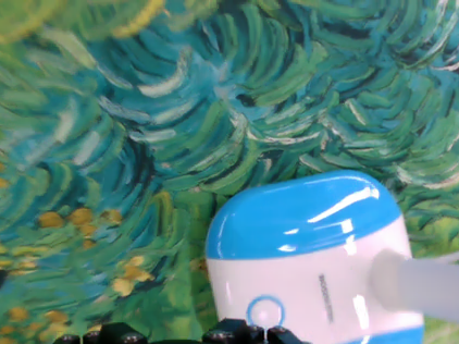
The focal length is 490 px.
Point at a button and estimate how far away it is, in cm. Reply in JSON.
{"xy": [264, 310], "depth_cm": 34.7}
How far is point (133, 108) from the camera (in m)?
0.358
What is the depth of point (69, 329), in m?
0.345
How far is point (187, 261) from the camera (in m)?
0.365
